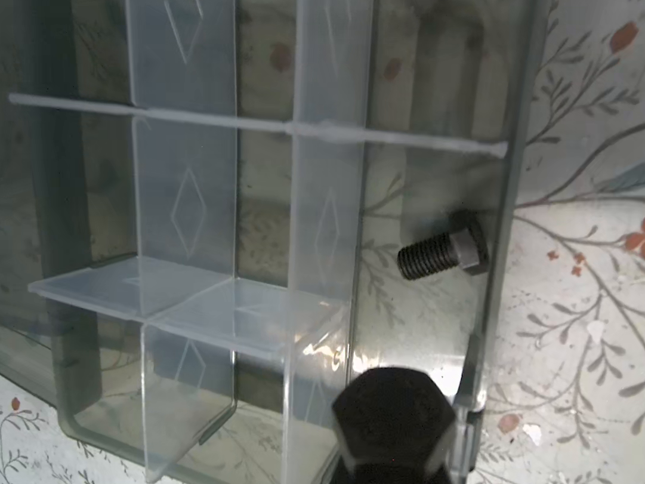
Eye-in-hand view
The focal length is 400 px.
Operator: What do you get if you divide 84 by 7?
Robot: Dividing 84 by 7 gives 12.
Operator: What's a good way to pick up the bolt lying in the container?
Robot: Grip it across its threaded shaft.
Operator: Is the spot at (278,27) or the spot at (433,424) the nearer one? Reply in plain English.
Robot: The spot at (433,424) sits closer.
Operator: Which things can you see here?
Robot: Plastic container, translucent dividers, dark bolt, dark hexagonal object, floral-patterned surface.
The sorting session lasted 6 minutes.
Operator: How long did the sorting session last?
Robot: 6 minutes
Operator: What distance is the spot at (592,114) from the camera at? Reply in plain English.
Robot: 13.3 centimeters from the camera.
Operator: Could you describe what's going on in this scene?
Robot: A see-through plastic container with translucent dividers sits on a pale surface with a floral pattern. A dark threaded bolt lies in one of its compartments, and a dark hexagonal object is close to the camera at the bottom.
